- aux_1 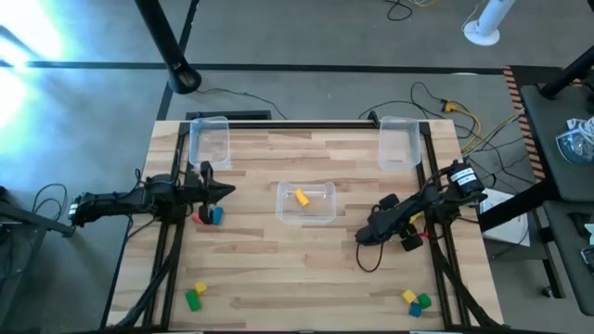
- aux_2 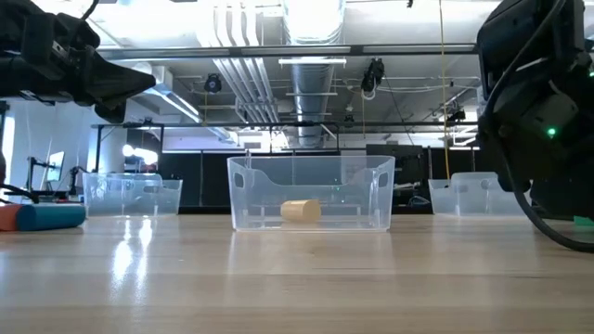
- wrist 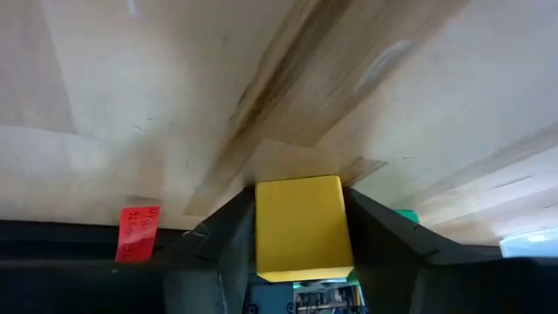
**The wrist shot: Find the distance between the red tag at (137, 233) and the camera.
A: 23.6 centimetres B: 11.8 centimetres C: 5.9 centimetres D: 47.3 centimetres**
B

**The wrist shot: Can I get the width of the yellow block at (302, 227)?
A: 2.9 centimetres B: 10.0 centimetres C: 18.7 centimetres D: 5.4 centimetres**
A

